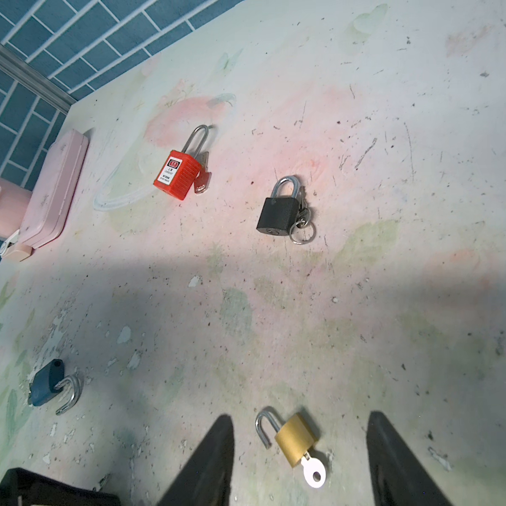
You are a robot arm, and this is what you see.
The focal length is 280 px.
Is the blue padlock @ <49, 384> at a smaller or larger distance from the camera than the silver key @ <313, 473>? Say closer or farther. Farther.
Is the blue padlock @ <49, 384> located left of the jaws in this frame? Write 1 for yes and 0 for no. 1
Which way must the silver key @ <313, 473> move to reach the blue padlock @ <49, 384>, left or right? Left.
